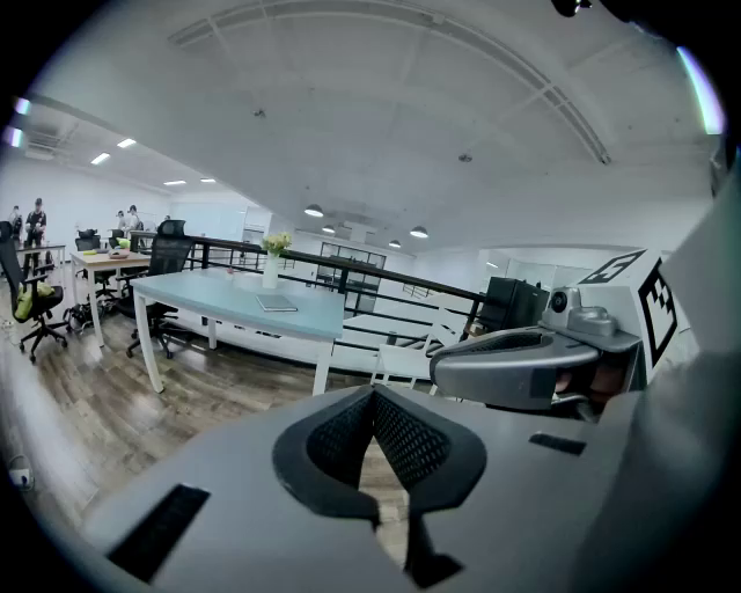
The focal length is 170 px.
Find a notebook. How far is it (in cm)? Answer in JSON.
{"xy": [277, 304], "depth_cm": 78.1}
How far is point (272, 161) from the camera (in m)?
3.117
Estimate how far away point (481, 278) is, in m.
4.117
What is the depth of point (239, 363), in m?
1.305
